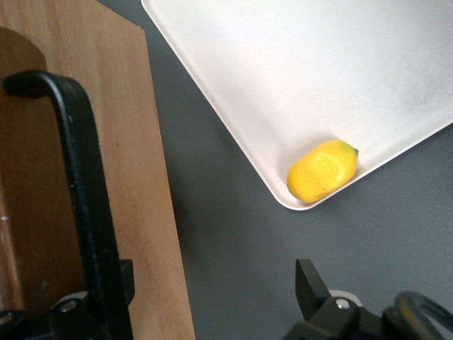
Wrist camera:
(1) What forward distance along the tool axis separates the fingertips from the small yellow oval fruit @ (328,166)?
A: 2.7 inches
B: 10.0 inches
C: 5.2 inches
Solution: C: 5.2 inches
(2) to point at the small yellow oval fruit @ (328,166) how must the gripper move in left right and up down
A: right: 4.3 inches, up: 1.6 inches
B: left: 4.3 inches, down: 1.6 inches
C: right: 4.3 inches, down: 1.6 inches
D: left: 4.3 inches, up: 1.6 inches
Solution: A: right: 4.3 inches, up: 1.6 inches
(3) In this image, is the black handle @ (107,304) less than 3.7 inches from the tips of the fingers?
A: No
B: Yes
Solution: B: Yes
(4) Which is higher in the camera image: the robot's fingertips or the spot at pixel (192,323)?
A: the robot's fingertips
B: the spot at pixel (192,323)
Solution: A: the robot's fingertips
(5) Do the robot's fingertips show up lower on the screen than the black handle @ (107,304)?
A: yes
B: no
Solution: B: no
